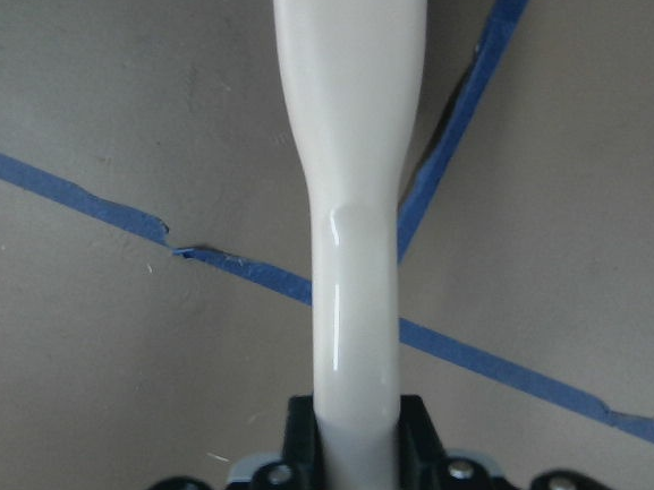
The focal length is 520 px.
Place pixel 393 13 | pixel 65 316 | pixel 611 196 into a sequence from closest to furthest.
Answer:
pixel 393 13
pixel 611 196
pixel 65 316

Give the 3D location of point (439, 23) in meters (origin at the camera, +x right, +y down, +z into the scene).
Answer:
(0.040, -0.079, 0.185)

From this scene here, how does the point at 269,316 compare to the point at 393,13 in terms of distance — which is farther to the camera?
the point at 269,316

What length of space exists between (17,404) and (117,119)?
14.6 cm

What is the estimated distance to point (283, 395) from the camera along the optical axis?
9.47 inches

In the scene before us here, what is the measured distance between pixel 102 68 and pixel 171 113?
0.030m

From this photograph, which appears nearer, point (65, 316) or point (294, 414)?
point (294, 414)

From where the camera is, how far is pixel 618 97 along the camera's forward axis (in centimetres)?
19.6

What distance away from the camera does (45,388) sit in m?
0.242

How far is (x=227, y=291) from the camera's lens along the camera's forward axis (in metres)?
0.225

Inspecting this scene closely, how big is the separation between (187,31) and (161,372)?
0.147 meters

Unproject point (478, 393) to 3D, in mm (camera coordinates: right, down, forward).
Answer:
(69, 67, 239)

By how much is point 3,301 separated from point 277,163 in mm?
136

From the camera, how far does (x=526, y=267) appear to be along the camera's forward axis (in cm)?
21.9

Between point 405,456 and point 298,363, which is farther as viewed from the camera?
point 298,363

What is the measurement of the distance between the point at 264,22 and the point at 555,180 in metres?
0.127

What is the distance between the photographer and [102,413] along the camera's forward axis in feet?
0.804

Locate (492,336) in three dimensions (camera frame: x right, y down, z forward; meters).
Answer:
(0.072, 0.040, 0.229)

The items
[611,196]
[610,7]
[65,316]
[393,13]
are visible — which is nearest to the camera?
[393,13]

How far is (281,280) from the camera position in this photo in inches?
8.75

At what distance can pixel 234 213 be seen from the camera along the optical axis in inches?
8.41

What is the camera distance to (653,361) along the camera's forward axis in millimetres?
231

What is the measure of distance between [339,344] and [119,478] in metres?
0.184
